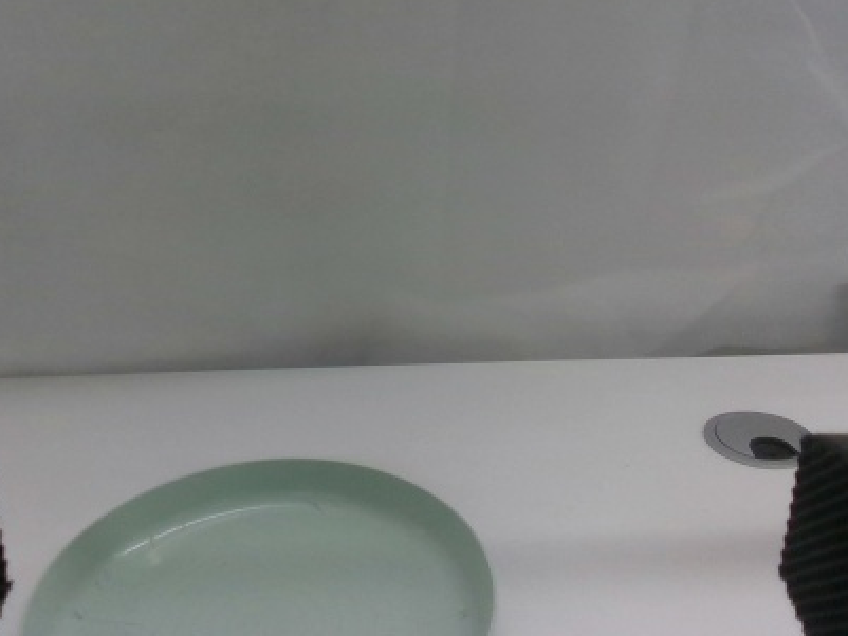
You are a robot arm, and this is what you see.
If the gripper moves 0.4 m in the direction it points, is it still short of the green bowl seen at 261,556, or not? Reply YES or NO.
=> NO
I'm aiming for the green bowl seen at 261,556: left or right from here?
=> left
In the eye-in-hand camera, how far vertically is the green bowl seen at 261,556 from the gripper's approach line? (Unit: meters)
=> 0.207 m down
